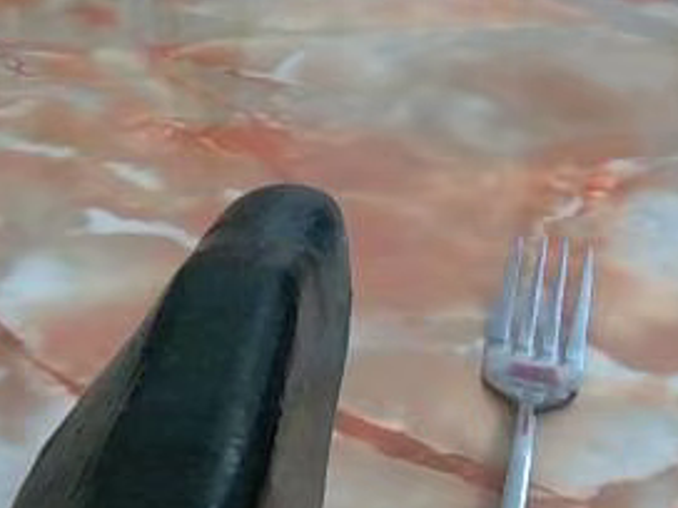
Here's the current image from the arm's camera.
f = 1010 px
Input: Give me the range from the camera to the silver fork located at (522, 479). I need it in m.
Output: 0.208 m.
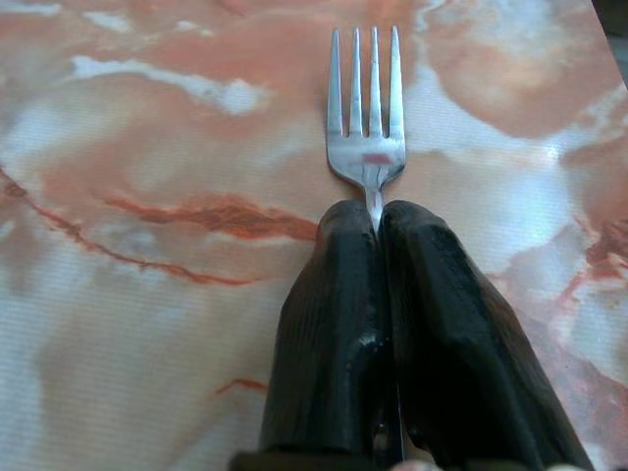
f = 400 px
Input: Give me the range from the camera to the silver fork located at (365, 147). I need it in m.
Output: 0.130 m.
